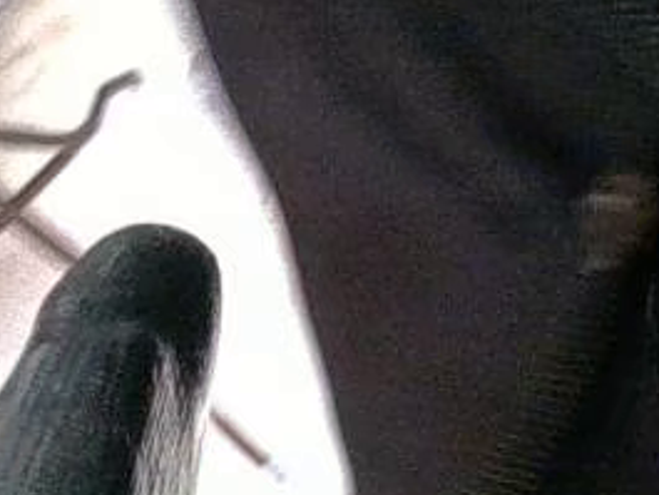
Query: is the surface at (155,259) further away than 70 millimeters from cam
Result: Yes
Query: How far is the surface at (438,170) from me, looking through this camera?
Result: 9.3 centimeters
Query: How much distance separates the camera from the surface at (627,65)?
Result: 7.3 centimeters
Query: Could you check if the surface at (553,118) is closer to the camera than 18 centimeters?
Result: Yes
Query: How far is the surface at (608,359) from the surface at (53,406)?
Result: 4.8 centimeters
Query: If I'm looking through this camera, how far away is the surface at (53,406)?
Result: 6.9 centimeters
